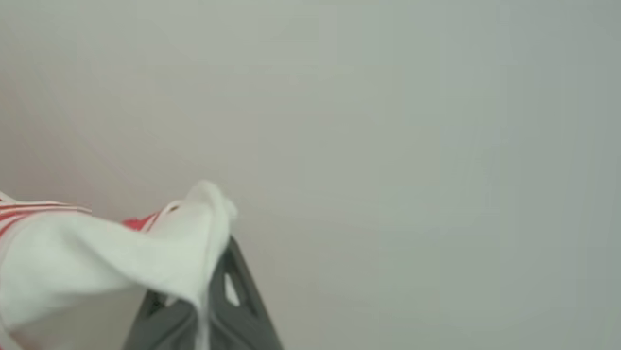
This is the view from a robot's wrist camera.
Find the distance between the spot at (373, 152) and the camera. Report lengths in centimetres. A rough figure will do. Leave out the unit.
31
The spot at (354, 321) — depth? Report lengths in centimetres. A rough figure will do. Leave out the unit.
36
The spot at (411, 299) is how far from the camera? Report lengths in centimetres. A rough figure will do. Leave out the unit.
35
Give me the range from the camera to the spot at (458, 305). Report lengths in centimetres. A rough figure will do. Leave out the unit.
34
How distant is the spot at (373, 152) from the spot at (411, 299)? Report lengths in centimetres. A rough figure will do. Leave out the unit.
11
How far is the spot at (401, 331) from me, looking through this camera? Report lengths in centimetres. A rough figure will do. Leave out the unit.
35
